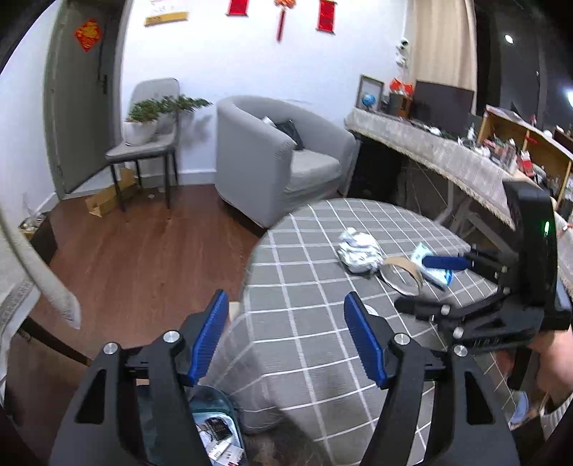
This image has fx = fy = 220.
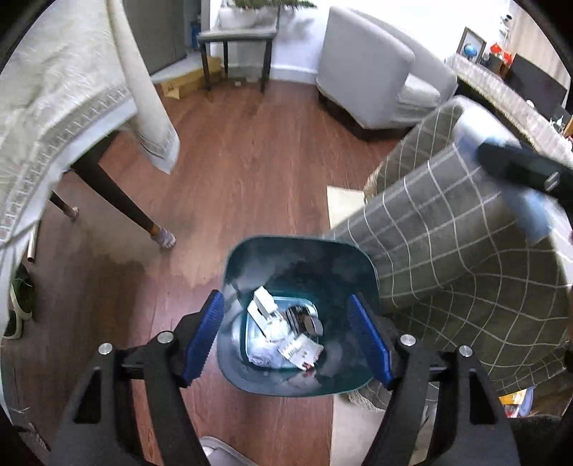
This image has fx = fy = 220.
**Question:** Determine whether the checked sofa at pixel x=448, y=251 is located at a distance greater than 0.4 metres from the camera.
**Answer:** no

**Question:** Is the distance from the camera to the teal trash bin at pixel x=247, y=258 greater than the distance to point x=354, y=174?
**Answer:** no

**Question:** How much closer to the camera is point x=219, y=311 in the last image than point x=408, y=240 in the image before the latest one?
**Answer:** 0.241 metres

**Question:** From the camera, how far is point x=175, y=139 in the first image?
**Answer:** approx. 1.106 metres

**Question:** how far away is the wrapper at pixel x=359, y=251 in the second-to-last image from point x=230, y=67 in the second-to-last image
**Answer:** approx. 1.497 metres

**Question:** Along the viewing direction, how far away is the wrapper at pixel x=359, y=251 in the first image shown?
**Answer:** approx. 0.251 metres

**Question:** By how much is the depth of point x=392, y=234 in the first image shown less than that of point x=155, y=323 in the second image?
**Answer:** 0.130 metres

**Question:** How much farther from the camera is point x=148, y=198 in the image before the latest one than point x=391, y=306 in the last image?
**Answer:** 1.047 metres

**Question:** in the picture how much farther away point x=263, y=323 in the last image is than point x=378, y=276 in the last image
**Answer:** approx. 0.158 metres

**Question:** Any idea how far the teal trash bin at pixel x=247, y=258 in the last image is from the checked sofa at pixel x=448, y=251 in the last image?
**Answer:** approx. 0.289 metres

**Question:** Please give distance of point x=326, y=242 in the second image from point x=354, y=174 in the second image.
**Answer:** approx. 0.607 metres

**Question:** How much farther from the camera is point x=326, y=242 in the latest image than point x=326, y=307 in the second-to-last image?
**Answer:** 0.113 metres

